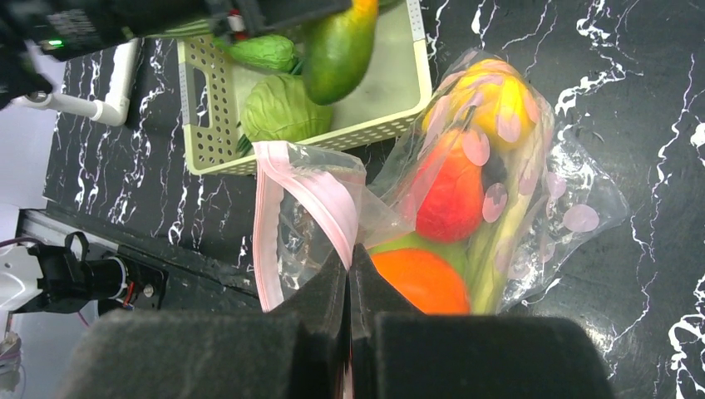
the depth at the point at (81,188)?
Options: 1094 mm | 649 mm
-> 649 mm
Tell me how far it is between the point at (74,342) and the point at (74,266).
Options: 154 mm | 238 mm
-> 238 mm
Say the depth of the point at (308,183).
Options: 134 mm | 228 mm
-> 134 mm
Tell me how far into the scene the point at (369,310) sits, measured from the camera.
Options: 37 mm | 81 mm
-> 81 mm
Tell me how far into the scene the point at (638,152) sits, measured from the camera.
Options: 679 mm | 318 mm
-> 318 mm
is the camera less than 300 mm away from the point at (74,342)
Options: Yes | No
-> No
